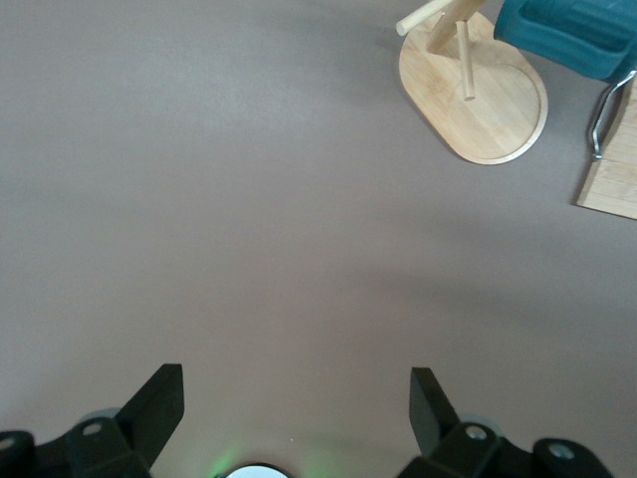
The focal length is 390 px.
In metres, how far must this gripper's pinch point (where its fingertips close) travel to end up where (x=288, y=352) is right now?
0.471

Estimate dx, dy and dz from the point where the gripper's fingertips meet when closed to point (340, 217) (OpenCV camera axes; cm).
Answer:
(3.8, -9.9, 39.8)

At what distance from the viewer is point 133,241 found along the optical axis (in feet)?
1.953

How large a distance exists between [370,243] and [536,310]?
10.58 inches

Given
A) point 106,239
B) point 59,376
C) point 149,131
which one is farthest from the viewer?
point 59,376

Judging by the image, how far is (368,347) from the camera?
1.992ft

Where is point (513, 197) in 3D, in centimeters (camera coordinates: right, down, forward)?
(26.8, -6.4, 53.8)

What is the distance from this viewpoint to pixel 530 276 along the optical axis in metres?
0.561

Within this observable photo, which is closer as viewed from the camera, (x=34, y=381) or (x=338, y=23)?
(x=338, y=23)

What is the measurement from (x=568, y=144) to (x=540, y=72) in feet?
0.340

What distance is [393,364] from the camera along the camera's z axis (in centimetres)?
61.1

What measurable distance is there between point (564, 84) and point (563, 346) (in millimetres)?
377

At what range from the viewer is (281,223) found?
0.571 meters

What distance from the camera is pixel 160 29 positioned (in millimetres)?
521

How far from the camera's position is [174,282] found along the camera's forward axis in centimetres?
60.6

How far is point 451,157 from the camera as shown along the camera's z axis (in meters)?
0.532

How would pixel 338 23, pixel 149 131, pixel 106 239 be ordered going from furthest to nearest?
pixel 106 239
pixel 149 131
pixel 338 23

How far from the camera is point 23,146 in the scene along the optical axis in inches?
22.55

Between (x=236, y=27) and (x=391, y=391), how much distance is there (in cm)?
58.7

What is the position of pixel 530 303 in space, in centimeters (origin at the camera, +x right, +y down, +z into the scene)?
(31.0, 8.9, 57.1)

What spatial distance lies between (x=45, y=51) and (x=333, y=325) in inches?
22.56

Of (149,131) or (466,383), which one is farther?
(466,383)

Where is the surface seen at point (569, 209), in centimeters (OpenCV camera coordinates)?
(34.7, -4.7, 53.5)

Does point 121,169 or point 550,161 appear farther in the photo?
point 121,169

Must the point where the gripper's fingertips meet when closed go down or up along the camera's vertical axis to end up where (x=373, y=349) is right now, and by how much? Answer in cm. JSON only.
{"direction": "down", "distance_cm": 10.4}

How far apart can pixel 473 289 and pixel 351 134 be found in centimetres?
28.8

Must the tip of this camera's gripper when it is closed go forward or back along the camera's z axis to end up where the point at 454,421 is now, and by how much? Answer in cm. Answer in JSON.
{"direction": "back", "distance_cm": 4.9}
